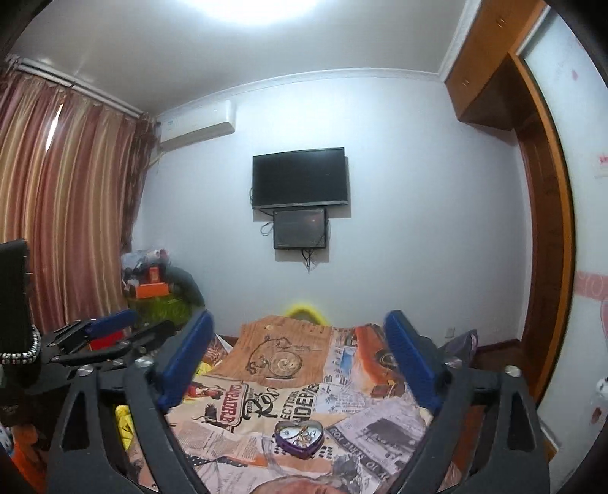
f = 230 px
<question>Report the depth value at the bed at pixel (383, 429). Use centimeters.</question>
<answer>Approx. 37.7 cm.</answer>
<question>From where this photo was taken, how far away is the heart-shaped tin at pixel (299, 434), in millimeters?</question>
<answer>Approx. 371 mm.</answer>
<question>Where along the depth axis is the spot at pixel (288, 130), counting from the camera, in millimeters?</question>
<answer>Approx. 1740 mm.</answer>
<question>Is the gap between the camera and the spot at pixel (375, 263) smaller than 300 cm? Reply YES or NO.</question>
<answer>YES.</answer>
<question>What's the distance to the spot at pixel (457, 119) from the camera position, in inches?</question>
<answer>Approx. 55.6 in.</answer>
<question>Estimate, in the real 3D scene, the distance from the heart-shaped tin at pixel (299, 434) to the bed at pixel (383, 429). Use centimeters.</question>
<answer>Approx. 18.4 cm.</answer>
